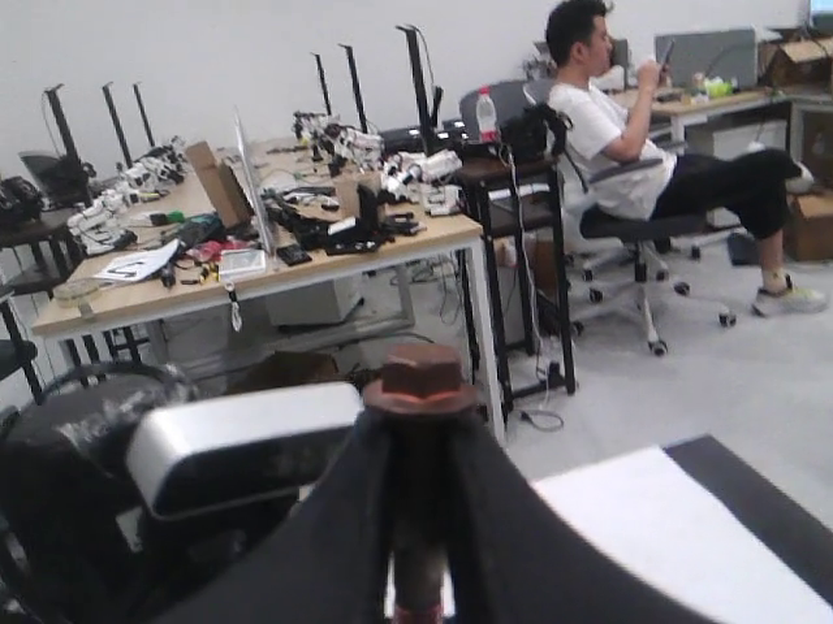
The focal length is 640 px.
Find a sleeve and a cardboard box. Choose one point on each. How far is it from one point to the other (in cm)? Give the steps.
Sleeve: at (594, 130), depth ≈ 222.6 cm
Cardboard box: at (221, 185), depth ≈ 217.1 cm
Offset across the image ≈ 129.4 cm
Depth offset = 222.6 - 217.1 = 5.5 cm
Distance = sqrt(offset across the image^2 + depth offset^2) = sqrt(129.4^2 + 5.5^2) = 129.5 cm
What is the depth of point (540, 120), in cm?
205.1
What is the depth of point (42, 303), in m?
2.470
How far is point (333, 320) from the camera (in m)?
3.150
